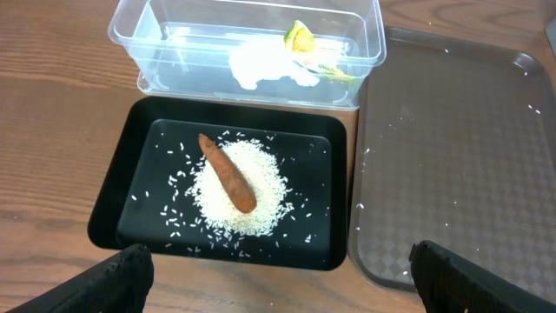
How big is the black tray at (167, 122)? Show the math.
Actual size ≈ 27.9 cm
Opposite edges: (108, 170), (345, 195)
Size in the image = √((345 - 108)² + (195 - 170)²) = 238 px
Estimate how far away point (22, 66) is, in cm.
42.0
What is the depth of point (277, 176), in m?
0.364
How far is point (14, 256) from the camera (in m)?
0.312
